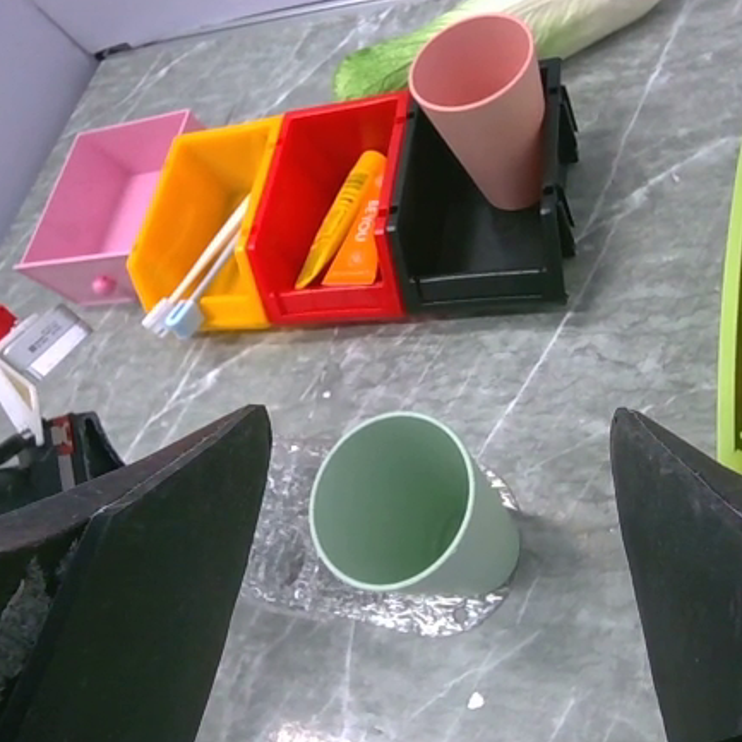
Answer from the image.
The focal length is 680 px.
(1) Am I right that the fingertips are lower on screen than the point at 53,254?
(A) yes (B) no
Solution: (A)
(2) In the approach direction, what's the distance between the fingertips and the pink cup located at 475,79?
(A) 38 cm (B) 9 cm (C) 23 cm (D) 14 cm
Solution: (A)
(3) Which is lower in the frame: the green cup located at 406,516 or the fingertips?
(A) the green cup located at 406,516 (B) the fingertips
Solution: (A)
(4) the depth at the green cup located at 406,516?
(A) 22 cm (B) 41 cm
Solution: (B)
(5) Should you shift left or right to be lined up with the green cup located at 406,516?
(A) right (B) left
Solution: (B)
